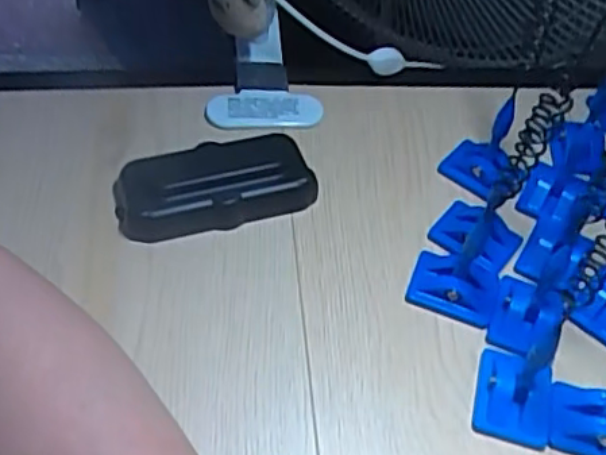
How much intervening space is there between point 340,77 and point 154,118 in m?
0.130

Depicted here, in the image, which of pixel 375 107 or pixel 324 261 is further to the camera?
pixel 375 107

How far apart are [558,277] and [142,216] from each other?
0.724 ft

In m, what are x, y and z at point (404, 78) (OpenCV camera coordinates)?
(0.069, -0.102, 0.526)

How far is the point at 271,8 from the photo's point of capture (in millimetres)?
464

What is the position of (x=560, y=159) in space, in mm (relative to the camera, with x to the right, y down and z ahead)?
(158, -41, 474)

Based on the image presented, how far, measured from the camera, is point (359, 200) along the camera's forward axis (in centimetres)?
45.6

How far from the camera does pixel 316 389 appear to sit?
0.368 meters

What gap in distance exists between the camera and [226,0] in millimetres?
440

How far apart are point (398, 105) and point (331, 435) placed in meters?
0.254

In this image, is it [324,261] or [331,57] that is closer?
[324,261]

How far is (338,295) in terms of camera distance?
0.406 meters

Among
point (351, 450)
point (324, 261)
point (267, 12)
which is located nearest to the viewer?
point (351, 450)

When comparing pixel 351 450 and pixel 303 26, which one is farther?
pixel 303 26

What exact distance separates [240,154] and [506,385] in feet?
0.617

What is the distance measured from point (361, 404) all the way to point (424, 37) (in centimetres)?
53.3

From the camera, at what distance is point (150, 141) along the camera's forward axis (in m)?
0.437

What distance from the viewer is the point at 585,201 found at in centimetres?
44.9

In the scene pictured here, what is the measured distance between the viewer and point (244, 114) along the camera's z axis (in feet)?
1.553

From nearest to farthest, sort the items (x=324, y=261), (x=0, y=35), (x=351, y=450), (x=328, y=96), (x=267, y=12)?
(x=351, y=450) → (x=324, y=261) → (x=267, y=12) → (x=328, y=96) → (x=0, y=35)

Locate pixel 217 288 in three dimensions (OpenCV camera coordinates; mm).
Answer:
(-45, 32, 400)

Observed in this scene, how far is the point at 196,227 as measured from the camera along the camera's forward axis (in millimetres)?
416

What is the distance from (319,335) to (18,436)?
0.527 feet
